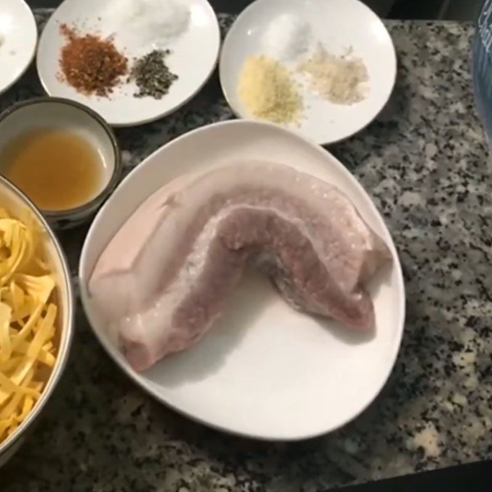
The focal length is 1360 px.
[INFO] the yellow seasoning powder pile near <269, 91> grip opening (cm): 3.8
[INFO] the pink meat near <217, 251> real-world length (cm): 16.5
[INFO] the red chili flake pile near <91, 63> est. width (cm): 5.2
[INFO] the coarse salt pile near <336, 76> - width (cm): 4.6
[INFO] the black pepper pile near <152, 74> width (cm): 3.0
